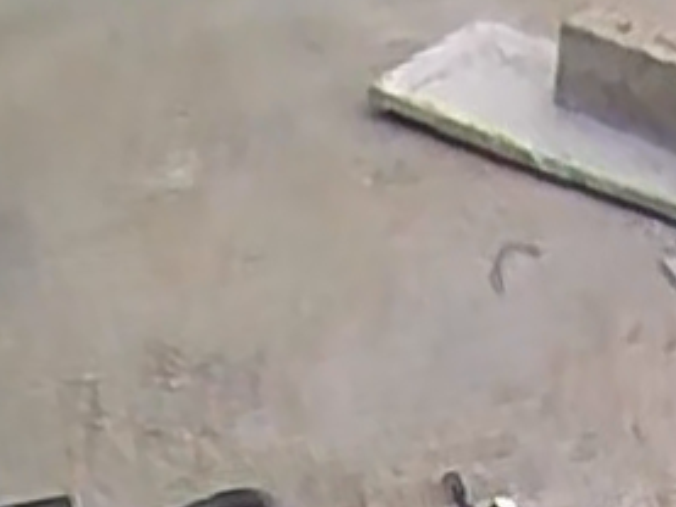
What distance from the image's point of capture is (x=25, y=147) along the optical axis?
108.2cm

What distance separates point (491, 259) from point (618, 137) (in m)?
0.11

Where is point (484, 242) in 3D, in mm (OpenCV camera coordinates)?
(82, -6, 971)

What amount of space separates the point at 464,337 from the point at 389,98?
0.23 m

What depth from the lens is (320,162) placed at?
41.30 inches

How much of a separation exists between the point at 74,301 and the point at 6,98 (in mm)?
238

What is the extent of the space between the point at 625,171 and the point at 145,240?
0.28 metres

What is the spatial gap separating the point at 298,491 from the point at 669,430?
182mm

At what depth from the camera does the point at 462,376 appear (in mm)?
858

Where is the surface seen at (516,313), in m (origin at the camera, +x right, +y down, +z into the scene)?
(0.094, 0.032, 0.909)

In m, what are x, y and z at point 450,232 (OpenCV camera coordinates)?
(0.064, -0.012, 0.977)

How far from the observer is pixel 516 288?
0.93 meters

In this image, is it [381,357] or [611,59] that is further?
[611,59]

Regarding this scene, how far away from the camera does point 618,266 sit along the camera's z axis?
94.0cm

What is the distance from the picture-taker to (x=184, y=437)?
82.7cm

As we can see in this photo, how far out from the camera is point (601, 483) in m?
0.79

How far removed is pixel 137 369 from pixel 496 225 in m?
0.23

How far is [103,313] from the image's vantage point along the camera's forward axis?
928 mm

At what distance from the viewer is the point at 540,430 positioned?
81.7cm
